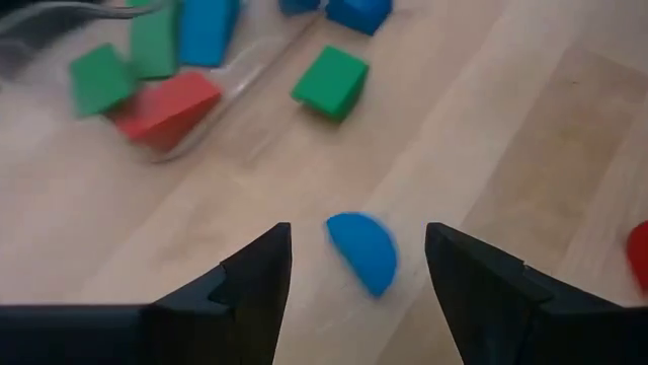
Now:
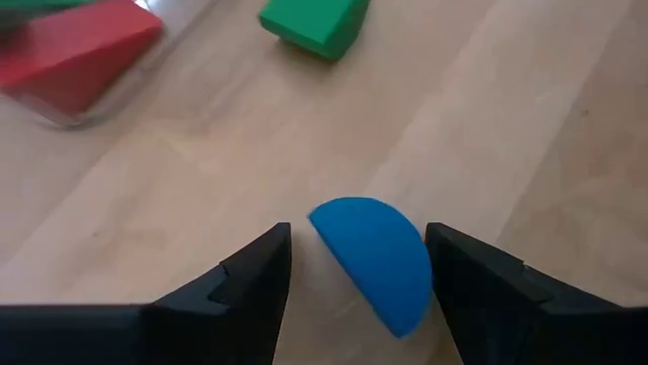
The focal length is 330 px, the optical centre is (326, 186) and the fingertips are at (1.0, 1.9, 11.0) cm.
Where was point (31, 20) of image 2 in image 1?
[142, 88]
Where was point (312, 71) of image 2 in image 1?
[325, 127]
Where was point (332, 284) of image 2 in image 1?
[339, 271]
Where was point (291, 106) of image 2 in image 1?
[311, 151]
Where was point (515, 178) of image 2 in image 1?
[465, 202]
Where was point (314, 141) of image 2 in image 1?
[327, 174]
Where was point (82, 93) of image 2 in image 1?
[170, 139]
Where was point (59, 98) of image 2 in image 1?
[156, 143]
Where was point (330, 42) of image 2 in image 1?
[339, 109]
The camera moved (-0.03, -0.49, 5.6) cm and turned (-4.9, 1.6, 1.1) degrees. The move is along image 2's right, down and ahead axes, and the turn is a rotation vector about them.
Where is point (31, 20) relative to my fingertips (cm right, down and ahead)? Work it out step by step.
In image 1: (142, 88)
Lens distortion: small
Without the rotation = (142, 88) rotated by (4.9, -1.6, -1.1) degrees = (122, 58)
Parallax in x = 122 - 31 = 91 px
Pixels from centre = 122 - 326 = -204 px
Depth = (focal length * move right - pixels from centre * move ahead) / parallax = (330 * (-0.03) - (-204) * 5.6) / 91 = (-9.9 - (-1142.4)) / 91 = 1132.5 / 91 = 12.4 cm
Right of the camera = (x - centre x) * depth / focal length = (31 - 326) * 12.4 / 330 = -11.1 cm
Down from the camera = (y - centre y) * depth / focal length = (20 - 186) * 12.4 / 330 = -6.2 cm
From the fingertips = (right, down, depth) - fingertips = (-11.1, -6.2, 12.4) - (1.0, 1.9, 11.0) = (-12.1, -8.1, 1.4) cm
Between the fingers? no
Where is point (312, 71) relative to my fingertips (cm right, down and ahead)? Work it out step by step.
In image 1: (325, 127)
Lens distortion: small
Without the rotation = (325, 127) rotated by (4.9, -1.6, -1.1) degrees = (314, 97)
Parallax in y = 97 - 71 = 26 px
Pixels from centre = 97 - 186 = -89 px
Depth = (focal length * move down - pixels from centre * move ahead) / parallax = (330 * (-0.49) - (-89) * 5.6) / 26 = (-161.7 - (-498.4)) / 26 = 336.7 / 26 = 12.9 cm
Right of the camera = (x - centre x) * depth / focal length = (312 - 326) * 12.9 / 330 = -0.5 cm
Down from the camera = (y - centre y) * depth / focal length = (71 - 186) * 12.9 / 330 = -4.5 cm
From the fingertips = (right, down, depth) - fingertips = (-0.5, -4.5, 12.9) - (1.0, 1.9, 11.0) = (-1.5, -6.4, 1.9) cm
Between the fingers? no
